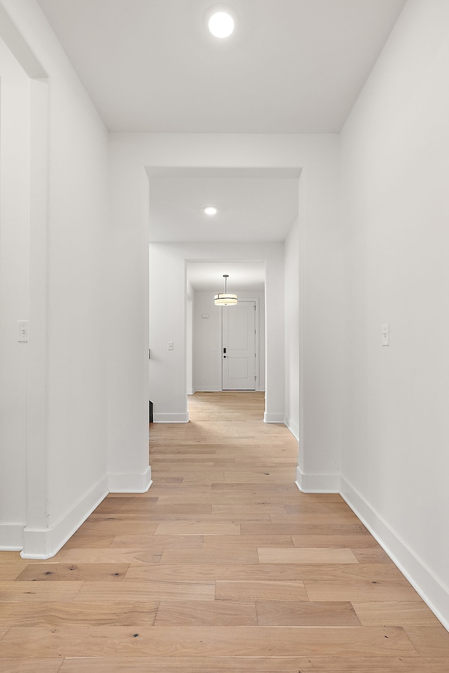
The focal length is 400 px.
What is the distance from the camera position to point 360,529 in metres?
2.30

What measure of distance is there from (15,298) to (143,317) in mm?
980

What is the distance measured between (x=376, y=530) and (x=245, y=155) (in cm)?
257

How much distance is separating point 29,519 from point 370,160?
2654 mm

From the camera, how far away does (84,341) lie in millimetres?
2459

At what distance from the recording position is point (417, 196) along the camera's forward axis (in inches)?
69.6

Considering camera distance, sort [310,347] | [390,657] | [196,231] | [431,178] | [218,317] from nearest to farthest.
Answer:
[390,657], [431,178], [310,347], [196,231], [218,317]

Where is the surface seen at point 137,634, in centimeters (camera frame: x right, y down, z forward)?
(-31, 106, 145)

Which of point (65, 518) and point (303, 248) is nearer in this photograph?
point (65, 518)

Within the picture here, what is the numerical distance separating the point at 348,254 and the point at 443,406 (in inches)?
58.5

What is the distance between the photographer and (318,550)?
205cm

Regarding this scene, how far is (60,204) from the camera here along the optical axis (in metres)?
2.11

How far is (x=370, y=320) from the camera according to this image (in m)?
2.34

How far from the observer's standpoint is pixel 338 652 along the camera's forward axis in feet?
4.47

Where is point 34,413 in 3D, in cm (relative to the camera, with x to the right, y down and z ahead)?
(-92, 37, 196)

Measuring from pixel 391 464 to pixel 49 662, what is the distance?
1632 millimetres

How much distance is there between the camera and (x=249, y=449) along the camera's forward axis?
4168mm

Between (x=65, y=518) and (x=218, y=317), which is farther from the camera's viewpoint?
(x=218, y=317)

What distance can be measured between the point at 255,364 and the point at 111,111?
8.07 metres

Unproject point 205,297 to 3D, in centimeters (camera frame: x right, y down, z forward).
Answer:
(-49, -98, 1023)

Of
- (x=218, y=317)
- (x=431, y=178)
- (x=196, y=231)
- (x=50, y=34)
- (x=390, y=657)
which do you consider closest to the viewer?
(x=390, y=657)

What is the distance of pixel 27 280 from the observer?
211 centimetres

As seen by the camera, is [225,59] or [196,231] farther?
[196,231]
